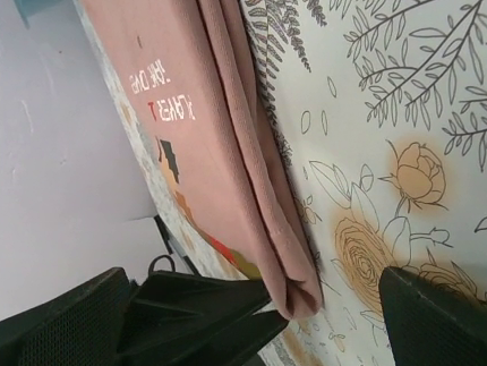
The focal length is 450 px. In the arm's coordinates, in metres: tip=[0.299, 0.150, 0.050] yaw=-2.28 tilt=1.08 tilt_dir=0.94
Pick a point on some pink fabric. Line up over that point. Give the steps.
Pink fabric: at (160, 0)
Going straight down, the gripper lands at: (352, 228)
Offset right in the picture ≈ -0.107 m
Offset up in the picture ≈ 0.041 m
Picture right, in the arm's axes = (cos(yaw), sin(yaw)) = (cos(-2.28), sin(-2.28)) = (-0.651, -0.759)
Picture up, in the arm's axes = (-sin(yaw), cos(yaw)) = (0.759, -0.651)
Move = offset right * picture right + offset up * picture up = -0.107 * (-0.651, -0.759) + 0.041 * (0.759, -0.651) = (0.101, 0.055) m
New position = tip + move = (0.299, 0.150) + (0.101, 0.055) = (0.400, 0.205) m
Length of the move = sqrt(0.101^2 + 0.055^2) = 0.115 m
Lined up before moving (within 0.02 m)? 0.115 >= 0.02, so no
